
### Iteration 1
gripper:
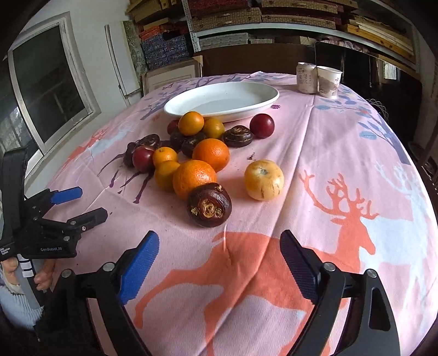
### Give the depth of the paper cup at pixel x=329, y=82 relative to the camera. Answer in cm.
30.8

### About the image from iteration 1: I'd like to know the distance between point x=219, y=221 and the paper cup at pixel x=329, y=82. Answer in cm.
44.7


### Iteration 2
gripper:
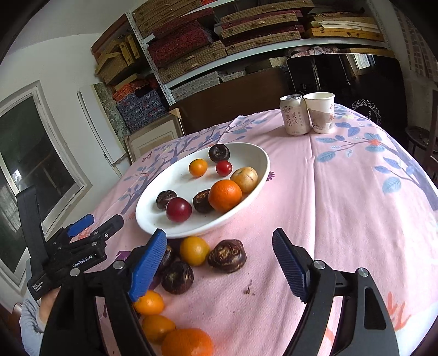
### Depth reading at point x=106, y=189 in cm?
126.1

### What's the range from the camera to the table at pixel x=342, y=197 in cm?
17.8

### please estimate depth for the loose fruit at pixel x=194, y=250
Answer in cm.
18.3

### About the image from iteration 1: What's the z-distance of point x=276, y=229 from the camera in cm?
14.7

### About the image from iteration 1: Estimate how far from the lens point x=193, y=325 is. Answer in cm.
9.5

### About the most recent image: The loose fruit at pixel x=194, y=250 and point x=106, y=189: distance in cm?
146.1

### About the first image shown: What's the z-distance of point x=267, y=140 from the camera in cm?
24.6

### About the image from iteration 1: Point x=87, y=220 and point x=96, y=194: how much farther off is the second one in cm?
9.4

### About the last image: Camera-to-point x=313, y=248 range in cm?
15.2

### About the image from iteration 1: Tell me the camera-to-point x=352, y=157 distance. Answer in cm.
18.5

